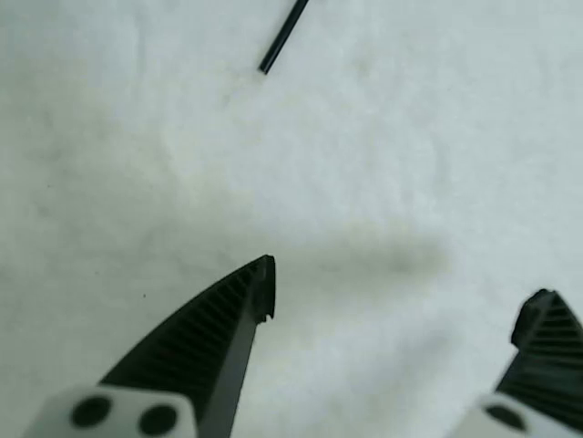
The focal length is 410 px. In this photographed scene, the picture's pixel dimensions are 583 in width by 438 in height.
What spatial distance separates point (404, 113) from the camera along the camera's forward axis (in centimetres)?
14.1

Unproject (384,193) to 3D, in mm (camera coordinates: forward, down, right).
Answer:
(141, -7, 34)

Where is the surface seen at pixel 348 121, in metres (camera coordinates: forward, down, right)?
(0.141, -0.031, 0.021)

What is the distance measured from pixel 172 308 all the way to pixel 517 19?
0.153 meters

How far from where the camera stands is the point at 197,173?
14.2 centimetres

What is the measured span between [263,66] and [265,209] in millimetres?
48

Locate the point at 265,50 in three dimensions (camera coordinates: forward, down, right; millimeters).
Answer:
(141, -55, -7)

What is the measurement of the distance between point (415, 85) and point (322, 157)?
4.0 centimetres

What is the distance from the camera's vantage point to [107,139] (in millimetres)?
142

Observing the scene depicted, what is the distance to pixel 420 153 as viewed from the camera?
141 mm

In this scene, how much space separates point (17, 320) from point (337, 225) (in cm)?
11.5

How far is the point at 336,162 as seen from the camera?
5.55 inches

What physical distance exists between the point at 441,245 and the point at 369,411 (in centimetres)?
6.2

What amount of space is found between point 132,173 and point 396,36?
3.97 inches

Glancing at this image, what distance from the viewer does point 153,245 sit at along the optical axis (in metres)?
0.142

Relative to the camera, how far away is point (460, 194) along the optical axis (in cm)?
14.1

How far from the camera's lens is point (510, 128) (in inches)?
5.53

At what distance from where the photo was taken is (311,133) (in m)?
0.141
